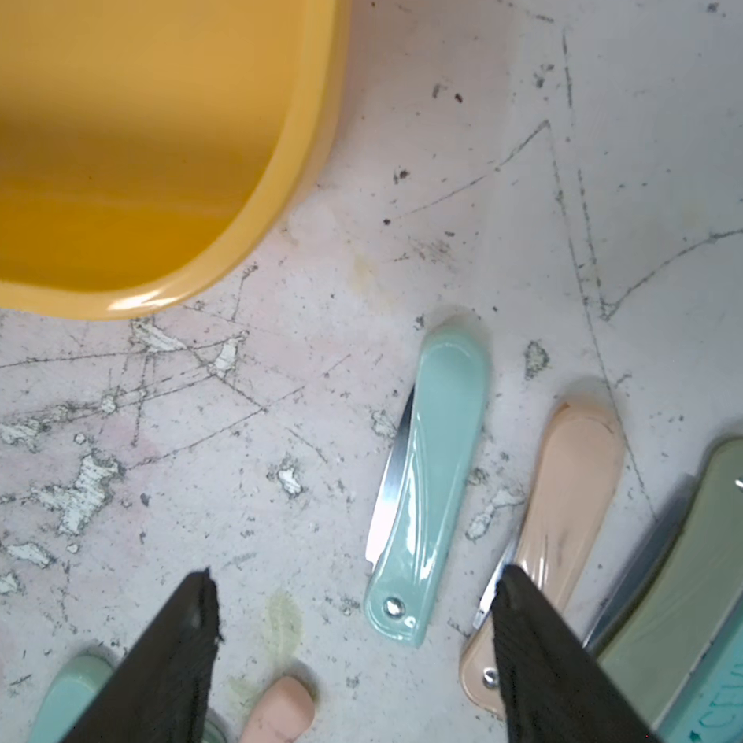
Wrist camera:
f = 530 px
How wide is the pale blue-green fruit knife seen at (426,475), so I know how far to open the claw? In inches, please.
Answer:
About 1.0 inches, judging by the image.
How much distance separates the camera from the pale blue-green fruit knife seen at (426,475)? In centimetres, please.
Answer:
That's 16.4 centimetres.
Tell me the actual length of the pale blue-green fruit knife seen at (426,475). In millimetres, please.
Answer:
About 97 millimetres.
